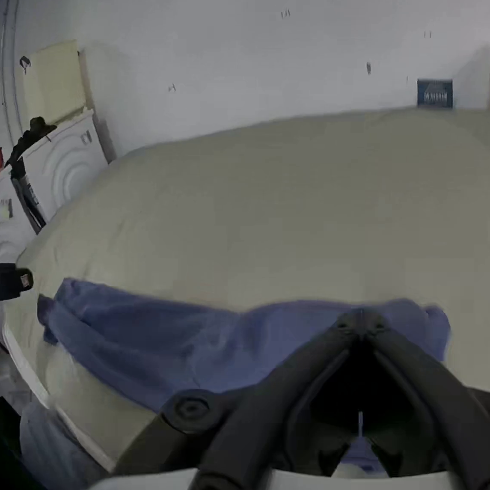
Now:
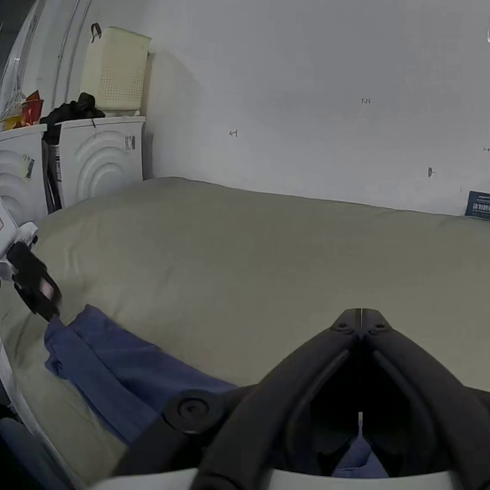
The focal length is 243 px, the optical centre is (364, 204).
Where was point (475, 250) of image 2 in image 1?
[412, 135]
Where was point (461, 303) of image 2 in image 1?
[373, 187]
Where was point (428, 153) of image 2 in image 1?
[363, 49]
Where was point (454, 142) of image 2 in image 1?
[390, 33]
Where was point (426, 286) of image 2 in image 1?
[339, 176]
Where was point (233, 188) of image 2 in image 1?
[185, 138]
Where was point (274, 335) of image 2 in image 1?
[185, 247]
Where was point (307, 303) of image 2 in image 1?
[218, 213]
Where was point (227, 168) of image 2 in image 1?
[176, 121]
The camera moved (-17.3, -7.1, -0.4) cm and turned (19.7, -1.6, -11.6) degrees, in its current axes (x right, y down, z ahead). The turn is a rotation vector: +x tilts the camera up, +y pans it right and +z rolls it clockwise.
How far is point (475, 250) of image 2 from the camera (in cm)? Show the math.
Same point in image 1: (412, 135)
Lens distortion: too large to triangulate
Estimated depth: about 70.3 cm
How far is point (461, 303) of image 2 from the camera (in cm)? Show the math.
Same point in image 1: (373, 187)
Lens distortion: too large to triangulate
Estimated depth: about 43.3 cm
